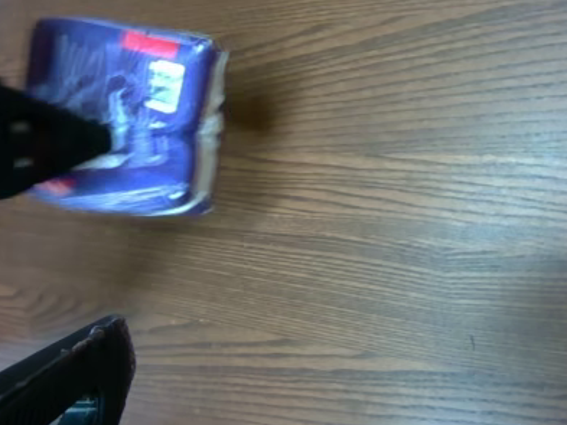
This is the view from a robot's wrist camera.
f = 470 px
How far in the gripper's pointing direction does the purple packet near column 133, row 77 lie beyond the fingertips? Roughly 9.3 in.
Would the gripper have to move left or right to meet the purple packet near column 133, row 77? Left.
